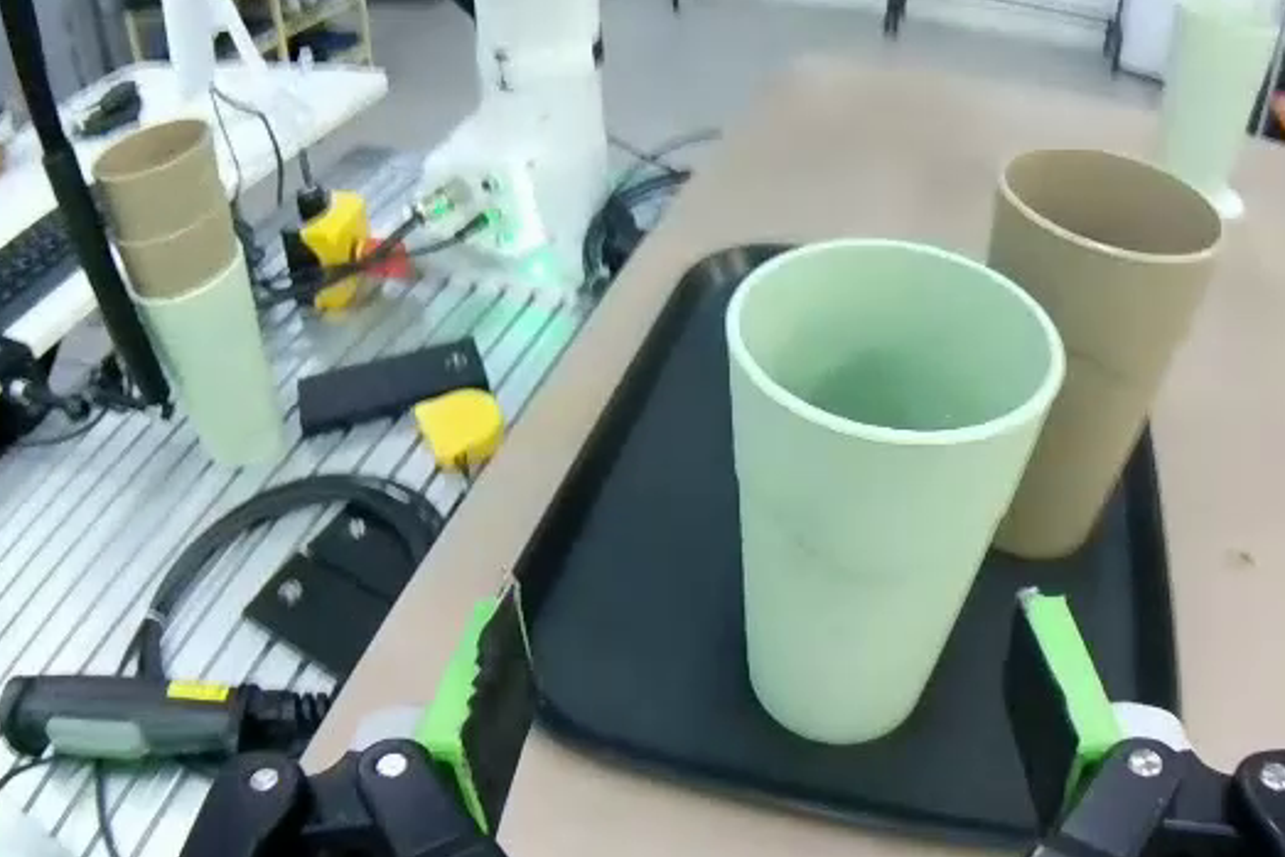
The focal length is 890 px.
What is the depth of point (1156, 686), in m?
0.305
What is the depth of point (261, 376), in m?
0.565
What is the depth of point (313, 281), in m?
0.703
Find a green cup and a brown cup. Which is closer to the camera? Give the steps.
Green cup: at (885, 470), depth ≈ 19.9 cm
Brown cup: at (1099, 335), depth ≈ 28.7 cm
Compare the depths: 19.9 < 28.7
Closer: green cup
